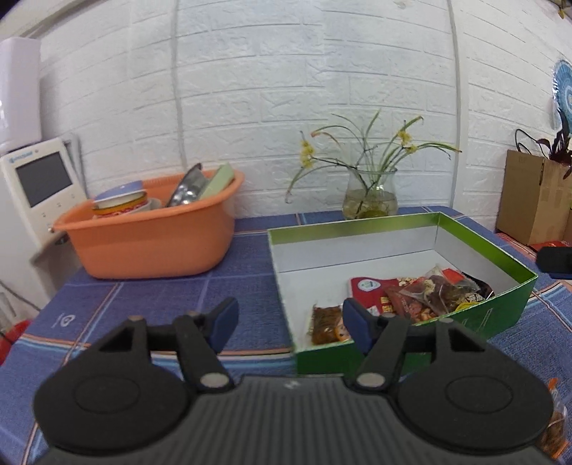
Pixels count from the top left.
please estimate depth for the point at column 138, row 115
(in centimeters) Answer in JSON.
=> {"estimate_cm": 47.2}
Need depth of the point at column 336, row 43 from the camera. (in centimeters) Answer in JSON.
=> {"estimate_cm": 45.1}
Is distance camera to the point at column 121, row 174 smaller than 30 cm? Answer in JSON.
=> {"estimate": false}
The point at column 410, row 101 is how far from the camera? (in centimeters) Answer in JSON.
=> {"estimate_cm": 51.4}
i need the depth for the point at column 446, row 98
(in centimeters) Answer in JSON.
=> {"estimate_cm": 51.1}
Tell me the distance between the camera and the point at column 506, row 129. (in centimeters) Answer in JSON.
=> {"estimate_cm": 54.4}
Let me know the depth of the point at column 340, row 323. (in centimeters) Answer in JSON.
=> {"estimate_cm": 24.0}
